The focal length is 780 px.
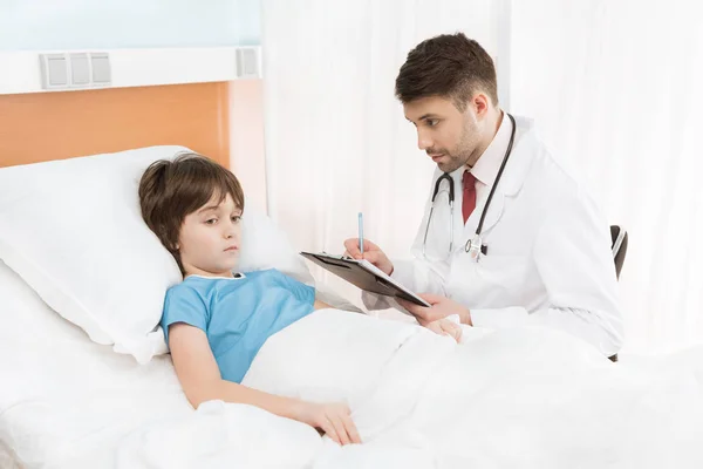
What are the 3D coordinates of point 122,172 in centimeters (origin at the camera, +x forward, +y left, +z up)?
(179, 53, 14)

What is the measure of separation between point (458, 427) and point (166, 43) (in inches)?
58.4

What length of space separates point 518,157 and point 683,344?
3.24ft

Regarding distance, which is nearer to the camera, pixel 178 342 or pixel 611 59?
pixel 178 342

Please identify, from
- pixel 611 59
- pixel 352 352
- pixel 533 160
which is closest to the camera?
pixel 352 352

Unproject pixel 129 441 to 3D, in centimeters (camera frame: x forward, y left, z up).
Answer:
(124, 35, -33)

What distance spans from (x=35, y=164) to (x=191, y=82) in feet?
2.15

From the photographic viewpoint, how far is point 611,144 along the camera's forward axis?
7.71 ft

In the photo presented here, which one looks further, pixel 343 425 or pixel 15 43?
pixel 15 43

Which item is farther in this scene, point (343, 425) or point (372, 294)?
point (372, 294)

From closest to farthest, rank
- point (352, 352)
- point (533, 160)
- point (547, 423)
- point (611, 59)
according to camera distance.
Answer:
1. point (547, 423)
2. point (352, 352)
3. point (533, 160)
4. point (611, 59)

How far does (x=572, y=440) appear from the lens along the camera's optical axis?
1.14 metres

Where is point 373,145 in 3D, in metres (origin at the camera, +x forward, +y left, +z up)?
(2.48, -0.07, 0.28)

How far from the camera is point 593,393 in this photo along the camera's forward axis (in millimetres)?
1224

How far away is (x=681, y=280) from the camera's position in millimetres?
2369

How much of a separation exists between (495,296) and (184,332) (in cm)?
77

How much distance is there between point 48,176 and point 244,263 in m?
0.48

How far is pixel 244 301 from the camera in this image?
5.46 feet

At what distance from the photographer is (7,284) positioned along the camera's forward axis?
159 cm

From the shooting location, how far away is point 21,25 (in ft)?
6.15

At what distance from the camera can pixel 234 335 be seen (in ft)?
5.32

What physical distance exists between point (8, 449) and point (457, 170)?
4.02ft

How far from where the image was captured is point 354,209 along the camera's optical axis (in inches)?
101
